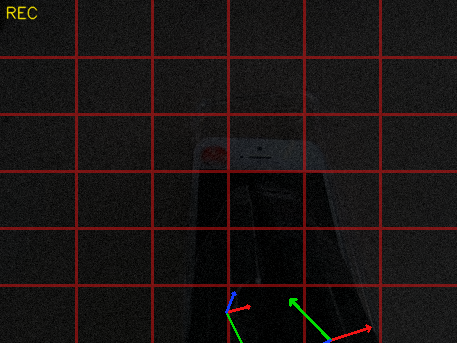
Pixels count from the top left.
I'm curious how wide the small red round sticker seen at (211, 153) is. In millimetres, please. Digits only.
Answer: 12
